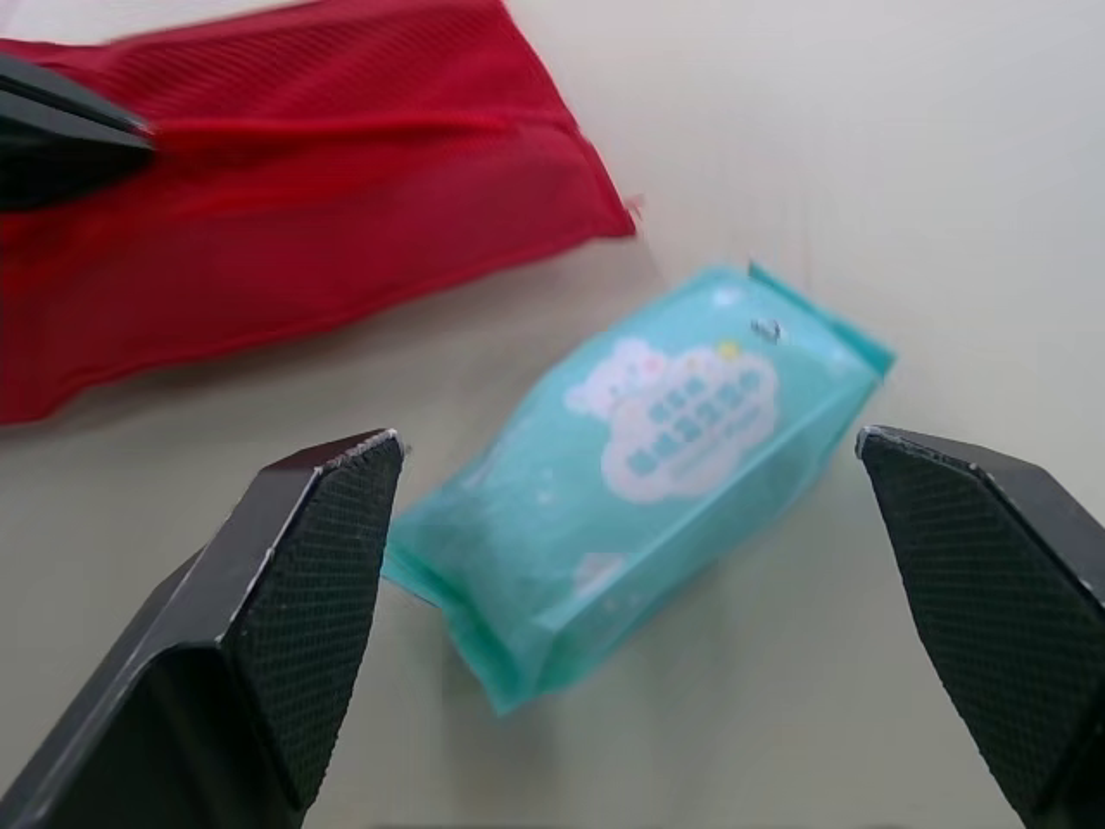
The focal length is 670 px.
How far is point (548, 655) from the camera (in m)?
0.11
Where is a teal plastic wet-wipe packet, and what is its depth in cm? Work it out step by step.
Position in the image: (684, 423)
Opposite edges: (447, 624), (824, 310)
Apparent span = √((824 − 447)² + (624 − 310)²) = 491 px
Actual span ≈ 9.8 cm
Depth = focal length × actual span ÷ apparent span = 670 × 9.8 ÷ 491 = 13.4 cm
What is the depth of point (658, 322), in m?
0.14
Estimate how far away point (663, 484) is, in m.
0.12
